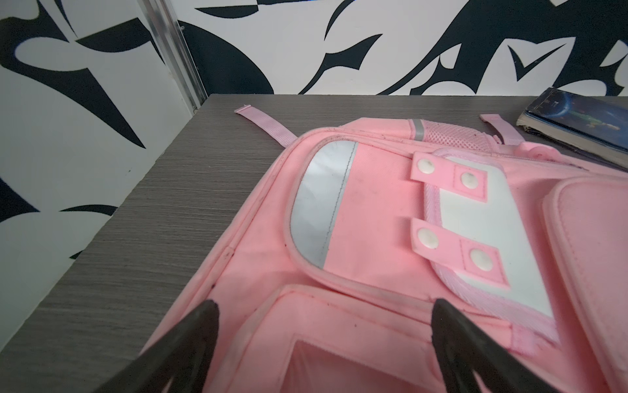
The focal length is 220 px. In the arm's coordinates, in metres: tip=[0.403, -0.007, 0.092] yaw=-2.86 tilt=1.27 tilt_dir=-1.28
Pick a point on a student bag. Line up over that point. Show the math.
Student bag: pixel (367, 210)
Spot straight below the gripper: (323, 357)
Offset right in the picture ≈ 0.035 m
Offset up in the picture ≈ 0.074 m
Picture right, in the arm's axes = (cos(yaw), sin(yaw)) = (cos(-2.86), sin(-2.86)) = (-0.961, -0.278)
Picture up, in the arm's axes = (-sin(yaw), cos(yaw)) = (0.278, -0.961)
Move = offset right · picture right + offset up · picture up = 0.035 · (-0.961, -0.278) + 0.074 · (0.278, -0.961) = (-0.013, -0.081) m
New position = tip + move = (0.403, -0.007) + (-0.013, -0.081) = (0.390, -0.088) m
Distance to move = √((-0.013)² + (-0.081)²) = 0.082 m
Lined up before the move (within 0.02 m)? 0.082 ≥ 0.02, so no
